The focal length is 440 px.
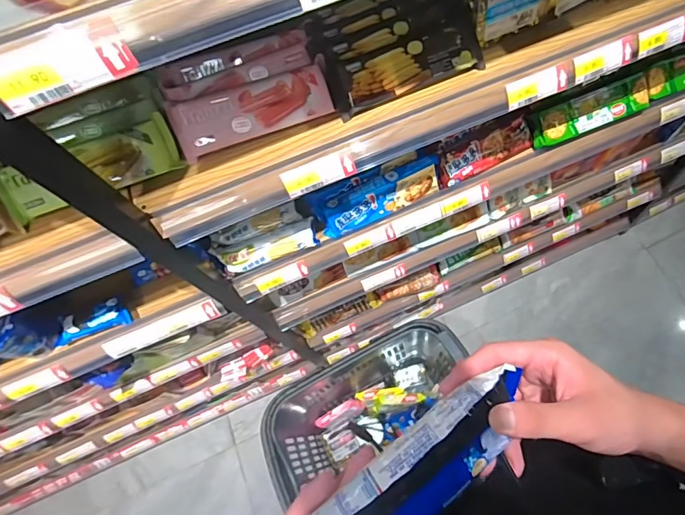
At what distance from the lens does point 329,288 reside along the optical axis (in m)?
0.99

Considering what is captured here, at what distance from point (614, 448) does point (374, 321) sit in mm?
1123

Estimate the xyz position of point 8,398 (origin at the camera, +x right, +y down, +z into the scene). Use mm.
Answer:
(-530, 225, 816)

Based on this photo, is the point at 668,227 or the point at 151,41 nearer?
the point at 151,41

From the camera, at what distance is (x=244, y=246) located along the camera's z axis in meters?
0.77

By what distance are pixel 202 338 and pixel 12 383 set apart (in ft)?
0.98

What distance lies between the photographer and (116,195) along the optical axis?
0.53 m

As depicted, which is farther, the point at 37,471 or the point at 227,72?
the point at 37,471

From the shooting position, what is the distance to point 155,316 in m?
0.80

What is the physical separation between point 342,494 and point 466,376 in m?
0.11

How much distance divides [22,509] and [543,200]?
174.8cm

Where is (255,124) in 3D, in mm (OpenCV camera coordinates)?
(-105, -169, 575)

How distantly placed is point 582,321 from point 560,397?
4.761ft

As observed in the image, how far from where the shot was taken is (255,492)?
4.713ft

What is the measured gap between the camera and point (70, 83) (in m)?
0.37

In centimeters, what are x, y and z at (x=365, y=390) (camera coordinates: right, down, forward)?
(7.9, 38.8, 132.8)

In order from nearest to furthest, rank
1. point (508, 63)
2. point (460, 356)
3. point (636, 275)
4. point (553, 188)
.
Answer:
point (508, 63)
point (553, 188)
point (460, 356)
point (636, 275)

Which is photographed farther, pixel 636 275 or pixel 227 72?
pixel 636 275

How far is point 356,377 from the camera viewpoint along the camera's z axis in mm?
1337

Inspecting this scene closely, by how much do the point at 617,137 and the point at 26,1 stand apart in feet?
3.06

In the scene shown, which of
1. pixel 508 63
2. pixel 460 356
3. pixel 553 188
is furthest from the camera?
pixel 460 356

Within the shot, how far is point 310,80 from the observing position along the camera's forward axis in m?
0.56

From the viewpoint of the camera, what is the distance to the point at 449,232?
37.74 inches
